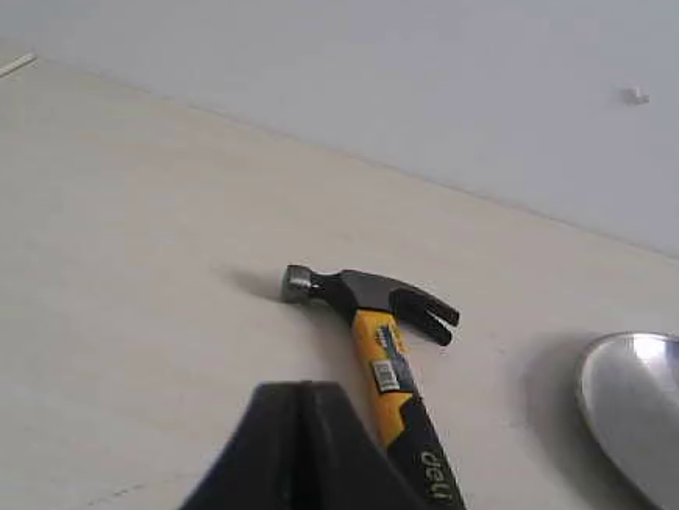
Operator: What is the depth value of the hammer seen at column 381, row 357?
(1) 755 mm
(2) 423 mm
(3) 238 mm
Robot: (2)
Operator: Give me the depth of pixel column 626, row 50.
(1) 620 mm
(2) 121 mm
(3) 208 mm
(4) 359 mm
Robot: (1)
Operator: Check: the desk seen at column 36, row 361 nearer than 300 mm to camera?
(1) No
(2) Yes
Robot: (1)
Operator: What depth would a depth sensor at the camera report for pixel column 13, row 462?
(1) 660 mm
(2) 324 mm
Robot: (2)
Operator: Pixel column 142, row 131 or pixel column 350, row 315: which one is nearer the camera?
(1) pixel column 350, row 315
(2) pixel column 142, row 131
Robot: (1)
Operator: Tell me the distance from the viewpoint to pixel column 639, row 55.
(1) 1106 mm
(2) 348 mm
(3) 621 mm
Robot: (3)
Operator: So how far away from us is pixel column 384, row 187 in this picture?
(1) 1061 mm
(2) 658 mm
(3) 1711 mm
Robot: (2)
